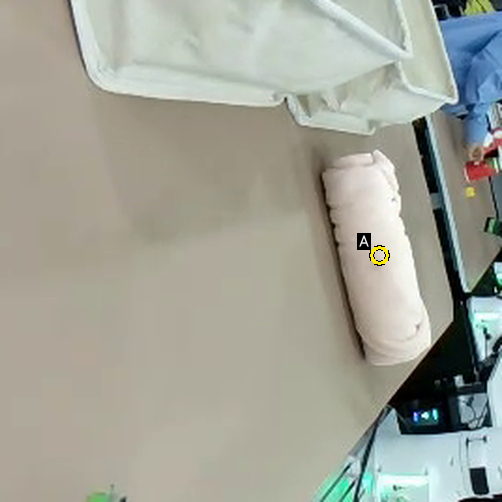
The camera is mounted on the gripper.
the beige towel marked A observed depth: 66.3 centimeters
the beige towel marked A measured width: 7.6 centimeters
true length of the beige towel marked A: 21.6 centimeters
